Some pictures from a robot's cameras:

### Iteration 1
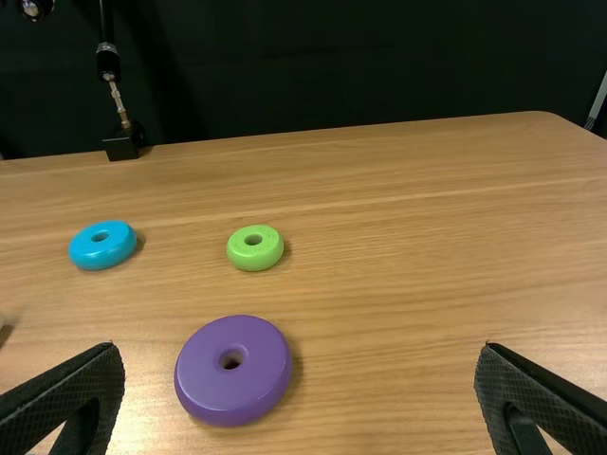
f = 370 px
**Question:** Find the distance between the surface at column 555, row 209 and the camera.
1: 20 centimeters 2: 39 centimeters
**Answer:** 2: 39 centimeters

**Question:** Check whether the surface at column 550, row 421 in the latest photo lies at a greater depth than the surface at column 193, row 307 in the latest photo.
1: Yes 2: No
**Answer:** 2: No


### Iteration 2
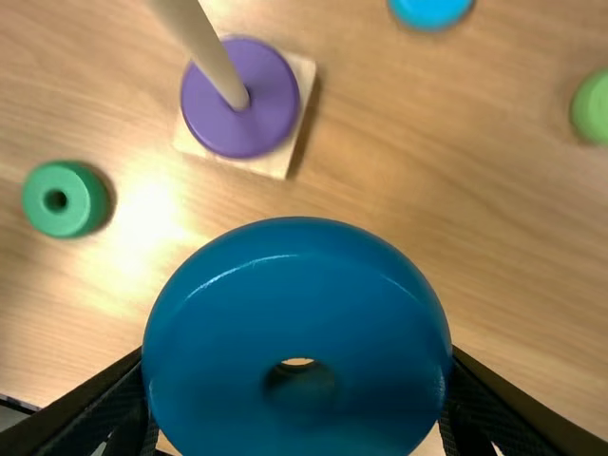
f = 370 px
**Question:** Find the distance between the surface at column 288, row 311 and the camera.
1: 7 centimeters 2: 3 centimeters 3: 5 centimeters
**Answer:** 1: 7 centimeters

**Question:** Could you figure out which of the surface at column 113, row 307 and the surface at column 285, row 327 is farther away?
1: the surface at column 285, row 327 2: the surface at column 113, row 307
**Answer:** 2: the surface at column 113, row 307

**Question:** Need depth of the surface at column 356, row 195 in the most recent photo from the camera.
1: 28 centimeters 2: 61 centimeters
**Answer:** 1: 28 centimeters

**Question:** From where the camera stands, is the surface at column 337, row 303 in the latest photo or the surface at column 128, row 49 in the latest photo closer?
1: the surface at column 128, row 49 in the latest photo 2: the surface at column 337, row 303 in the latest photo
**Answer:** 2: the surface at column 337, row 303 in the latest photo


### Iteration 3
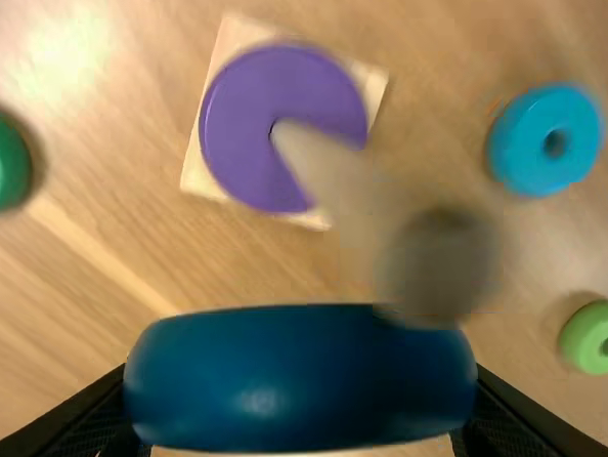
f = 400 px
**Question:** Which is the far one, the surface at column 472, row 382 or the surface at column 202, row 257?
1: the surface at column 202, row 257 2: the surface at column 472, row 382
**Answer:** 1: the surface at column 202, row 257

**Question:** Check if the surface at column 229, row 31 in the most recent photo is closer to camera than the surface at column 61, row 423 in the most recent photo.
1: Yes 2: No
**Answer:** 2: No

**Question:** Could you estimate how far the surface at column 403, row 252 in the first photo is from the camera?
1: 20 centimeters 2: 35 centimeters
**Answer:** 2: 35 centimeters

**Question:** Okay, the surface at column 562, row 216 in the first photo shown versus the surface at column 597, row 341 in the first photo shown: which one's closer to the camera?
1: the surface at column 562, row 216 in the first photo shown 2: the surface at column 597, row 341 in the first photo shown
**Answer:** 2: the surface at column 597, row 341 in the first photo shown

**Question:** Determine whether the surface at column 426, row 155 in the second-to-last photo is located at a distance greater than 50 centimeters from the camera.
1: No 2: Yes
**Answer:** 1: No

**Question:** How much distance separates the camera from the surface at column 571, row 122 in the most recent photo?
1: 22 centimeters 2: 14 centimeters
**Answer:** 1: 22 centimeters

